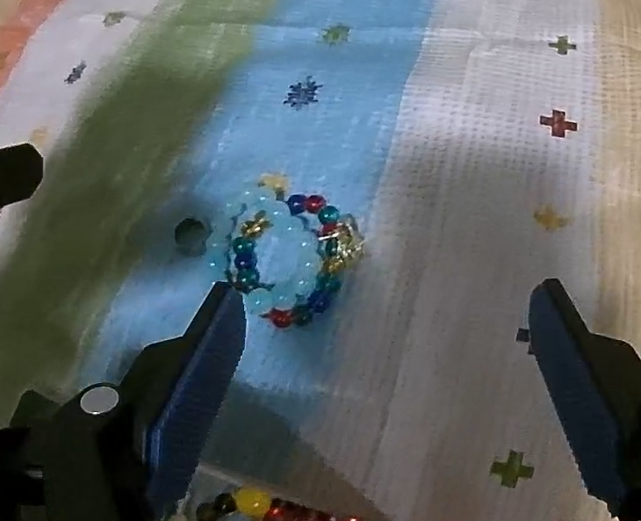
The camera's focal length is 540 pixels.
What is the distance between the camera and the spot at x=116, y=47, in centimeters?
35.7 cm.
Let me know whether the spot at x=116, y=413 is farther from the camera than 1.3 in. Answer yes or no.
Yes.
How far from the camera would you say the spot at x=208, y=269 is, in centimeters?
26.2 cm.
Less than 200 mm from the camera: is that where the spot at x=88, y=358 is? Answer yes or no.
No.
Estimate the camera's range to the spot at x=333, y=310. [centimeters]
24.0 cm.
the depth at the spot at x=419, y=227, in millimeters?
246 mm.
